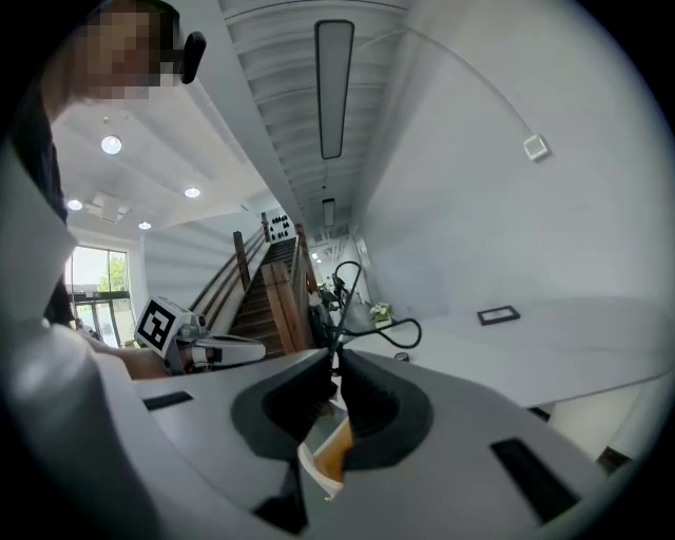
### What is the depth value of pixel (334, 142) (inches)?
about 48.0 in

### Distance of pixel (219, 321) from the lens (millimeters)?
about 1897 mm

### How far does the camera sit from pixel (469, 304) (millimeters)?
about 942 mm

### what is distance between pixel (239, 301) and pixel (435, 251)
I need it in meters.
about 3.010 m

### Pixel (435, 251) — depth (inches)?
about 48.4 in

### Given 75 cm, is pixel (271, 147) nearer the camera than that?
no

